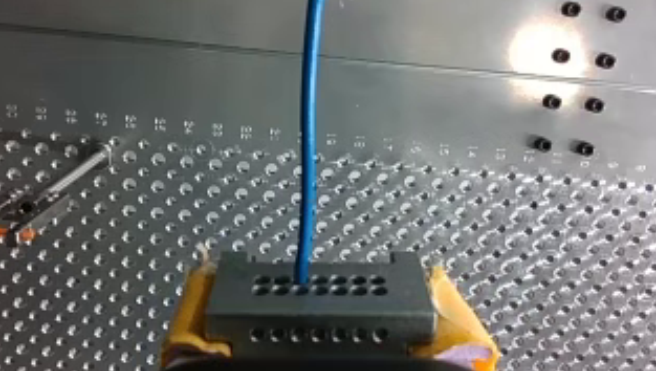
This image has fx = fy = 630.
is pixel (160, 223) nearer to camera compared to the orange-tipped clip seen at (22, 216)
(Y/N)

N

